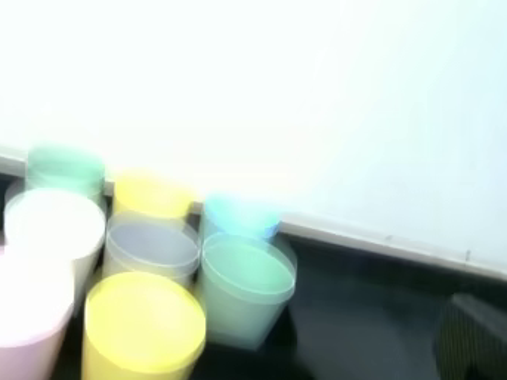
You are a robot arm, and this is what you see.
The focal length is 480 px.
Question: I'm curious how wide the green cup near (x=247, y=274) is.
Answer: I'd say 67 mm.

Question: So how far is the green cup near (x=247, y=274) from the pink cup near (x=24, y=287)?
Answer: 183 mm or so.

